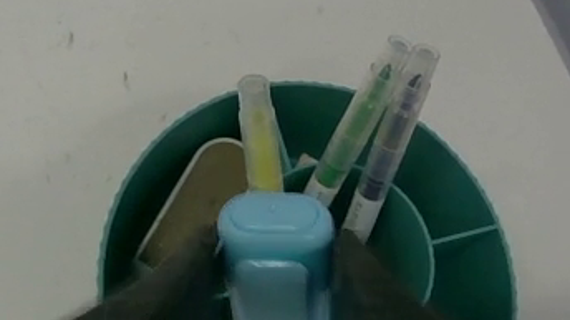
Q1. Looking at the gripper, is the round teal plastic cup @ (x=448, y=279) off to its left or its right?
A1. Right.

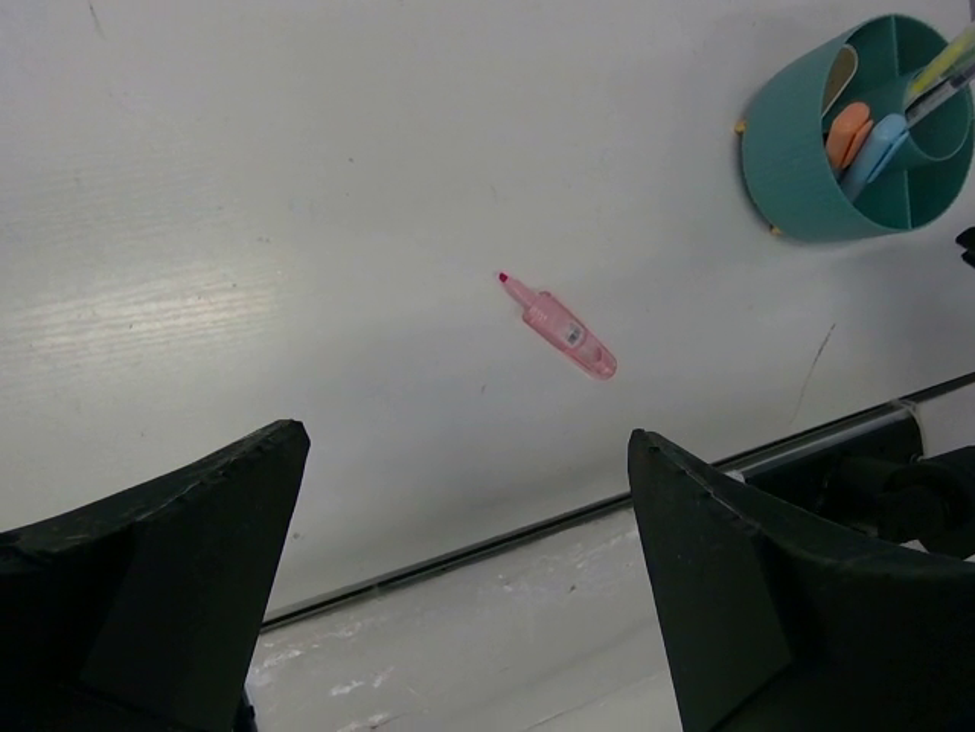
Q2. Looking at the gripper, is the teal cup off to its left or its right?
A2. Right.

